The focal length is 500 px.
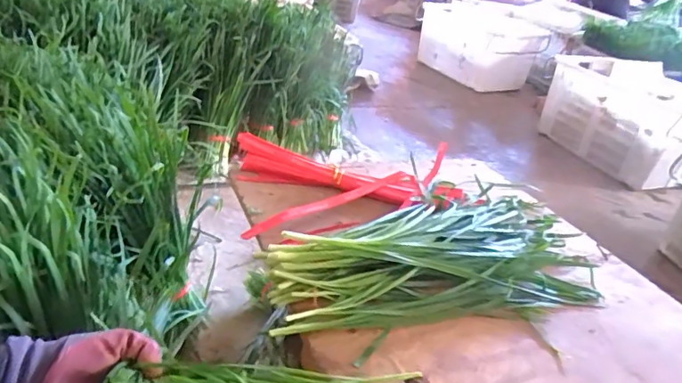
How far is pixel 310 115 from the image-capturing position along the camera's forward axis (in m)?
1.75

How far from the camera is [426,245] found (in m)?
0.61

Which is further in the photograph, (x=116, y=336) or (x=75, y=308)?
(x=75, y=308)

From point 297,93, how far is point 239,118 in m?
0.21

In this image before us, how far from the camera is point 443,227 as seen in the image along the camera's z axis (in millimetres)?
657

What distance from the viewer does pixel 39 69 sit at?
847 millimetres

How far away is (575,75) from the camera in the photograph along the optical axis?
2330 mm

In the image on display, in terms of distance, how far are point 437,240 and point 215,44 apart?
1.12m

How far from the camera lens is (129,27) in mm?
1404

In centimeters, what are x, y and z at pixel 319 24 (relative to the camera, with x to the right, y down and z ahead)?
(-8.1, -61.8, 183.2)

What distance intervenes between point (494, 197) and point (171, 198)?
1.840 feet

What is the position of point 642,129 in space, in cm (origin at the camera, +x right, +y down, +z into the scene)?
(123.8, -25.4, 203.4)

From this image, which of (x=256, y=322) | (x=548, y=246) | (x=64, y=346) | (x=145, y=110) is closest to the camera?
(x=64, y=346)

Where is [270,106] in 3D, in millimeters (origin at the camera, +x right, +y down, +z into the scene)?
(-234, -281, 1635)

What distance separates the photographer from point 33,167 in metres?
0.66

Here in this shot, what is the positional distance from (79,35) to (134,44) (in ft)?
0.51

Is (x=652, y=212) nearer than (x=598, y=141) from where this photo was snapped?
Yes

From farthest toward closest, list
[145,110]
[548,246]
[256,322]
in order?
1. [256,322]
2. [145,110]
3. [548,246]

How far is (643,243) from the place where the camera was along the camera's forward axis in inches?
66.93

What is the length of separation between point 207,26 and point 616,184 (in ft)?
5.75

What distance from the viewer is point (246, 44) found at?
4.942 ft

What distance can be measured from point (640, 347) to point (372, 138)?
1.62m
